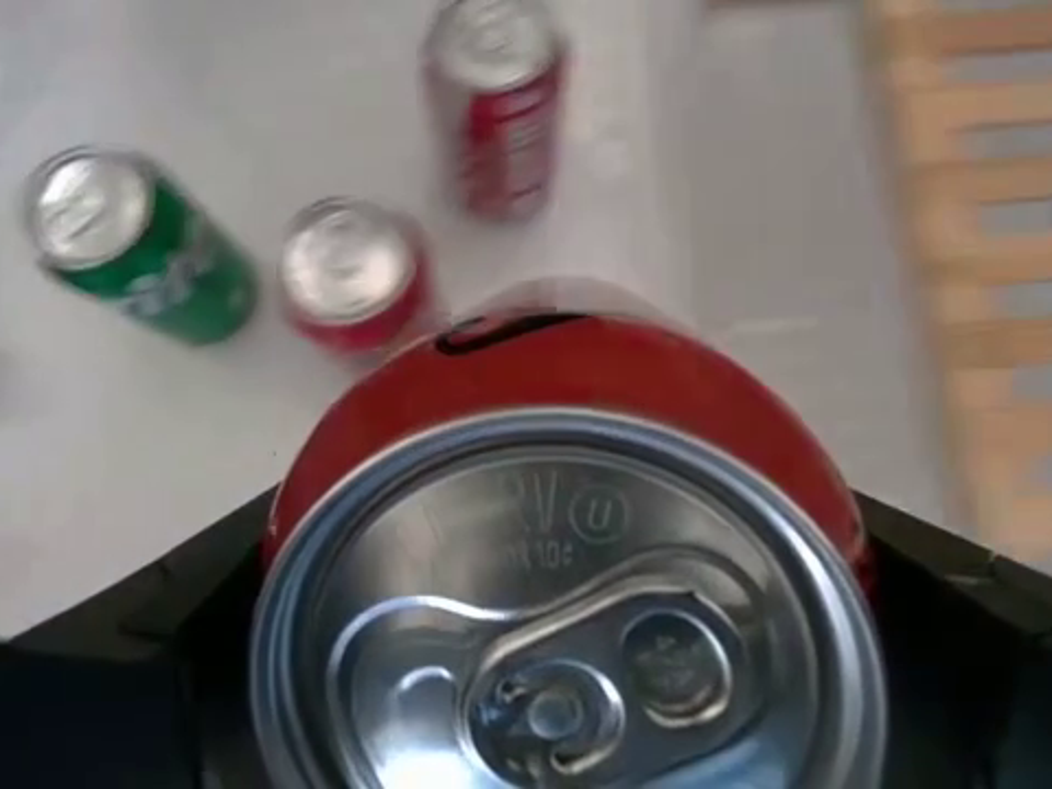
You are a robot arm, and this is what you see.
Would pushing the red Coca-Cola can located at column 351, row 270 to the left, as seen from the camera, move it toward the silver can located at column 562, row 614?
no
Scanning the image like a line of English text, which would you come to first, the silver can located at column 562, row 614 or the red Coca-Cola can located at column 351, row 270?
the red Coca-Cola can
